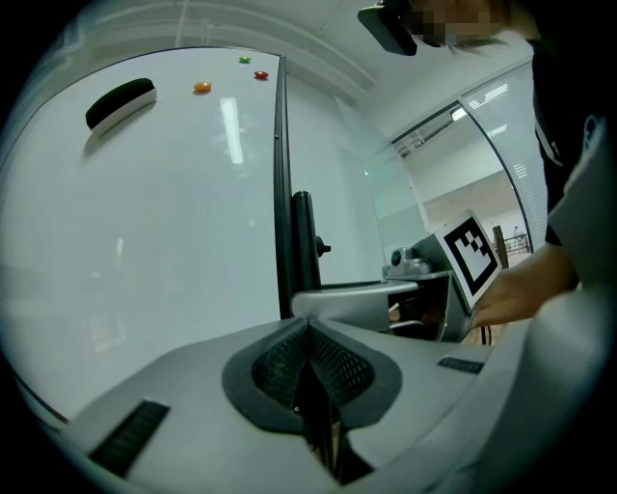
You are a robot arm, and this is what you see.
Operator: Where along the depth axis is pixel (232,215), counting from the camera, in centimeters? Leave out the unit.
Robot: 56
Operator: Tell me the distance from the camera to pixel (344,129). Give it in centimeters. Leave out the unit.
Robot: 130
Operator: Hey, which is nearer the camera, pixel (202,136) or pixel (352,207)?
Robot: pixel (202,136)
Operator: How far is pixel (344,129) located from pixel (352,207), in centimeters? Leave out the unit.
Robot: 105
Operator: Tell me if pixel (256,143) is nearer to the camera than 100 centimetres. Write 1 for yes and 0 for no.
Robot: 1
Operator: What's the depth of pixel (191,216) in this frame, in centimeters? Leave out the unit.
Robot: 46
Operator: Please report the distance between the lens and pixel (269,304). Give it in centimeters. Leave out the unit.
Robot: 56
